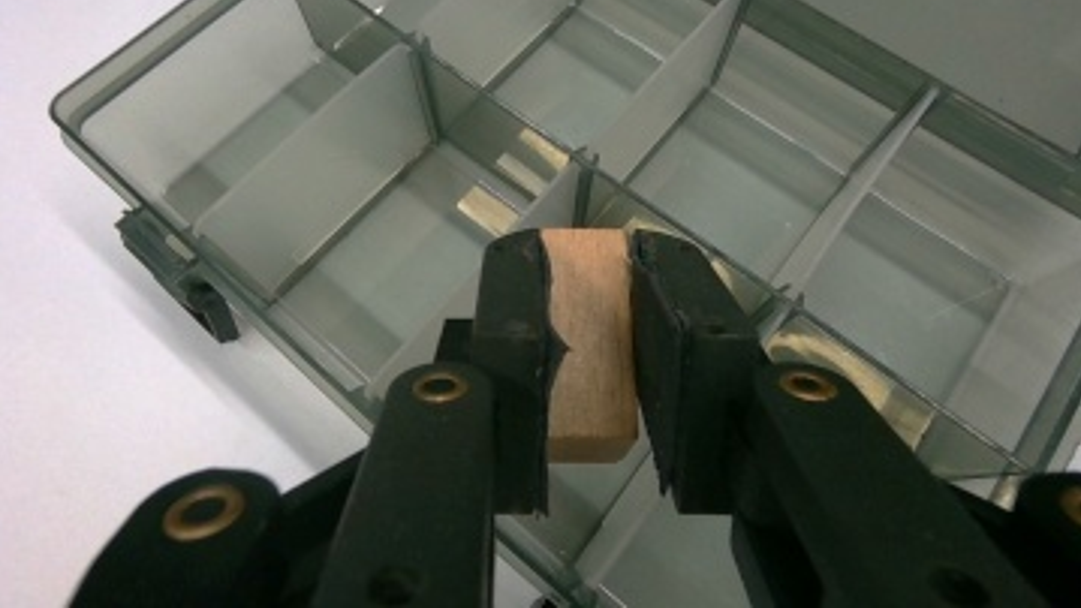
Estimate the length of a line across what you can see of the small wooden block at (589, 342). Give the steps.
Actual size ≈ 3.4 cm
Endpoints: (585, 231), (594, 463)
Size in pixels = √((594 - 585)² + (463 - 231)²) = 232 px
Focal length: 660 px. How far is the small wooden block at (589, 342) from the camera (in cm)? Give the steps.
Distance from the camera = focal length × actual size / size in pixels = 660 × 3.4 / 232 = 9.7 cm
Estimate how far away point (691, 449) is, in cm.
7.4
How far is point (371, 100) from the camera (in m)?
0.147
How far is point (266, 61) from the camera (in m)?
0.177
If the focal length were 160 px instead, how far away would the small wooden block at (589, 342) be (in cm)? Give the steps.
Distance from the camera = focal length × actual size / size in pixels = 160 × 3.4 / 232 = 2.3 cm
